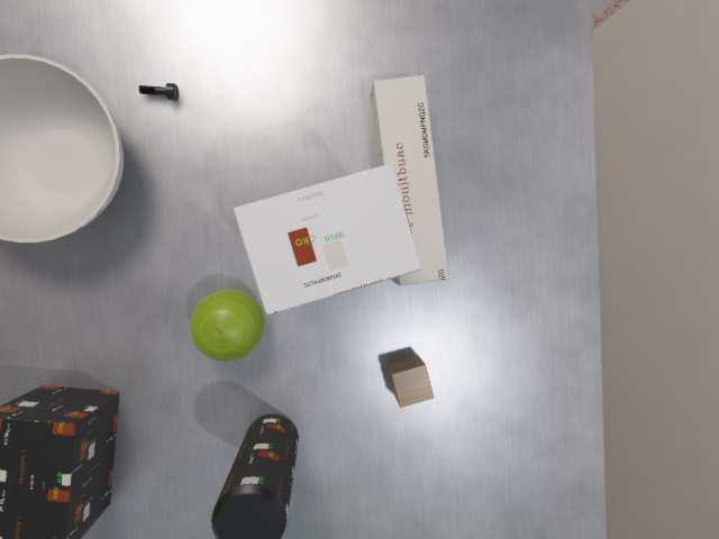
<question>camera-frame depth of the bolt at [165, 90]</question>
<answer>Maybe 15.3 inches.</answer>
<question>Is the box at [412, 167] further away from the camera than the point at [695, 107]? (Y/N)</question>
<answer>N</answer>
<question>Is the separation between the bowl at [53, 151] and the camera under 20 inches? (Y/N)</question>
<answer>Y</answer>
